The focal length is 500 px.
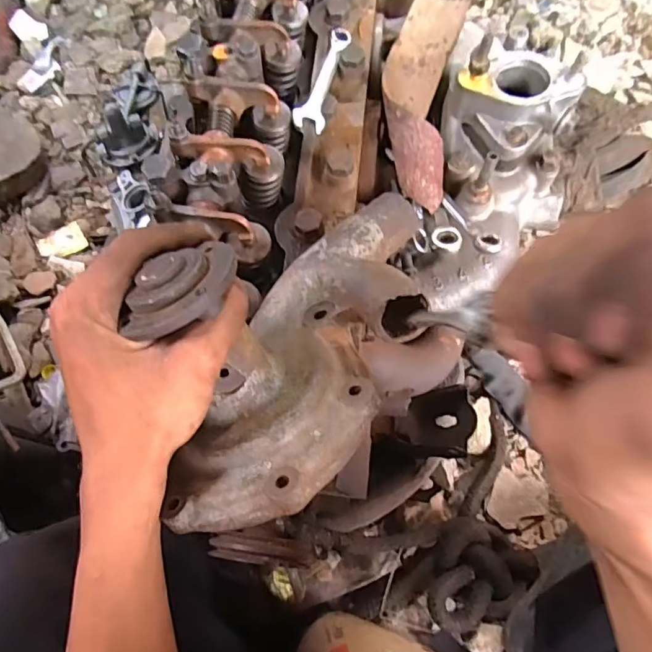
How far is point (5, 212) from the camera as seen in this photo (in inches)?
40.60

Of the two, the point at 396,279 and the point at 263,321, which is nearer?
the point at 396,279

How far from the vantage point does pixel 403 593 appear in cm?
70.4

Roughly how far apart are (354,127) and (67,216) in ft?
2.788

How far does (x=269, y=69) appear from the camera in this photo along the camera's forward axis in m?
0.408

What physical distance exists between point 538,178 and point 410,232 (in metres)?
0.130

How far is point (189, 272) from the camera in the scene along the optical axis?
21.7cm

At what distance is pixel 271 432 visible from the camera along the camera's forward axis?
0.772ft

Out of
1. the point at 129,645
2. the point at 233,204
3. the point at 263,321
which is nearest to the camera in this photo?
the point at 129,645

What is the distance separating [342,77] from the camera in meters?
0.440

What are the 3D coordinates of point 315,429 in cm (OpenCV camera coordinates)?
(-0.6, 5.1, 23.8)

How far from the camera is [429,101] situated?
0.447 metres

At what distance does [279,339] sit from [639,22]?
1444 millimetres

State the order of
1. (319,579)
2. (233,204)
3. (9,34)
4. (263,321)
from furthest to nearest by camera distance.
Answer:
(9,34)
(319,579)
(233,204)
(263,321)

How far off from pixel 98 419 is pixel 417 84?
385 millimetres

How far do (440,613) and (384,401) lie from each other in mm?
448

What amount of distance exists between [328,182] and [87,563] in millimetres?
312

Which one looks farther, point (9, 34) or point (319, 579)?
point (9, 34)

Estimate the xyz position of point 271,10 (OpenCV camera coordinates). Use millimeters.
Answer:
(-47, -252, 420)

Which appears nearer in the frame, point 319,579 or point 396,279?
point 396,279

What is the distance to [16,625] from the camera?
270 millimetres

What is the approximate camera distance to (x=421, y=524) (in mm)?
740

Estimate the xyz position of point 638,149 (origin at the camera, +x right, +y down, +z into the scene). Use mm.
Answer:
(607, -341, 1086)
